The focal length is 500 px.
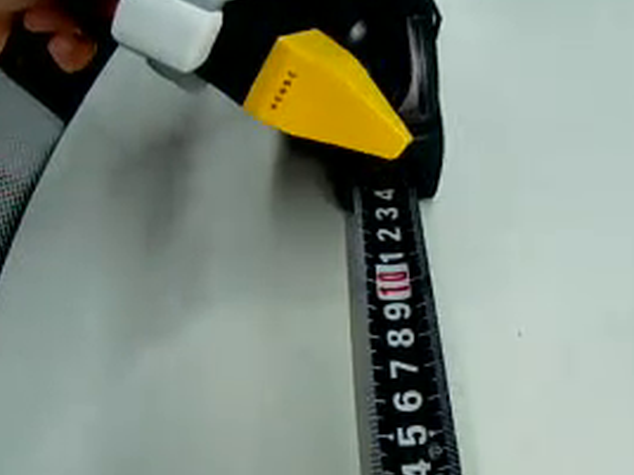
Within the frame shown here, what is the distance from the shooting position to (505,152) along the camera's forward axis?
0.652ft

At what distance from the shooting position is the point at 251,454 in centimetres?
14.1

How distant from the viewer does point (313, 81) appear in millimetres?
143

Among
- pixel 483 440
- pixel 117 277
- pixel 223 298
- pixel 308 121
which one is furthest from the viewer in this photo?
pixel 117 277

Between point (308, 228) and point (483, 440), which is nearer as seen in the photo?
point (483, 440)

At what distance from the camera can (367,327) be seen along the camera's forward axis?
0.142 metres

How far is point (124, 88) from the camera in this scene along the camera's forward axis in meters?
0.315

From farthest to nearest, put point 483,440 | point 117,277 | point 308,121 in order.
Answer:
point 117,277, point 308,121, point 483,440

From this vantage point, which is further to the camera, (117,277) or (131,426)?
(117,277)

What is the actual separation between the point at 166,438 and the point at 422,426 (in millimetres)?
85

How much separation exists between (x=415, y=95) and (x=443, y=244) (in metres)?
0.054

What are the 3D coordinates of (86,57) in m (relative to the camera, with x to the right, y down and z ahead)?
(-0.104, -0.084, 0.197)

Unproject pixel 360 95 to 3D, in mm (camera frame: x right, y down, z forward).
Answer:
(11, -42, 144)

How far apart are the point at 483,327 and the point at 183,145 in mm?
174

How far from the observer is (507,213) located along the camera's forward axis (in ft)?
0.582

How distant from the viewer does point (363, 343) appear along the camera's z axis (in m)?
0.145

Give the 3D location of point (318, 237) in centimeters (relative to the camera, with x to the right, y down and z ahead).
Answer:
(0.0, 0.0, 18.8)

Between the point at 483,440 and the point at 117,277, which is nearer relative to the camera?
the point at 483,440

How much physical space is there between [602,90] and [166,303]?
22.3cm

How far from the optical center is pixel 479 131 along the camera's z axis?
0.210 metres

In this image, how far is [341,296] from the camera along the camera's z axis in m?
0.169

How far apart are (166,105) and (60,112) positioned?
10.0 cm

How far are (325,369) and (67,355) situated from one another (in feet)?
0.360
